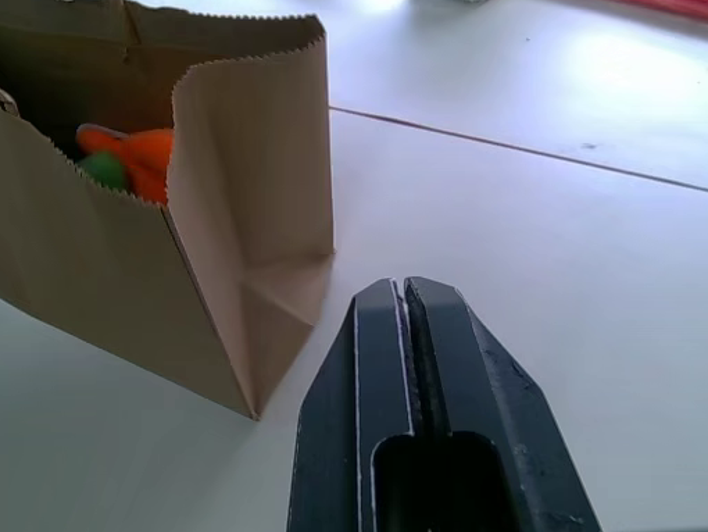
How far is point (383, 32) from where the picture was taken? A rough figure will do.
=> That's 18 in.
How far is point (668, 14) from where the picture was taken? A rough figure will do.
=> That's 17 in.
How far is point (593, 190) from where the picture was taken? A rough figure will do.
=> That's 12 in.
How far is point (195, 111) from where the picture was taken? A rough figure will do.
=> That's 6 in.
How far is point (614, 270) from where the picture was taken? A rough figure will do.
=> That's 11 in.
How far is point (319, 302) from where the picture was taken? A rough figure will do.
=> That's 11 in.
